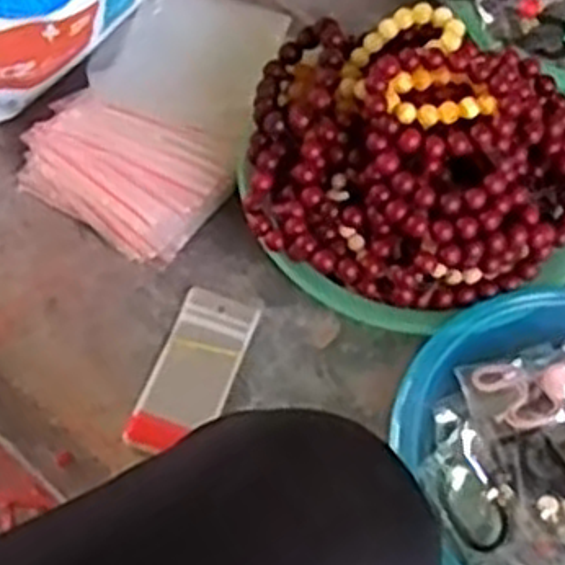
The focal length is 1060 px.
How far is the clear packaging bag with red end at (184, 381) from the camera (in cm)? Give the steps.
Endpoints: (227, 297), (154, 454)
Actual size ≈ 11.6 cm
Size in pixels = √((227 − 154)² + (454 − 297)²) = 173 px
Distance = focal length × actual size ÷ size in pixels = 1060 × 11.6 ÷ 173 = 71.1 cm
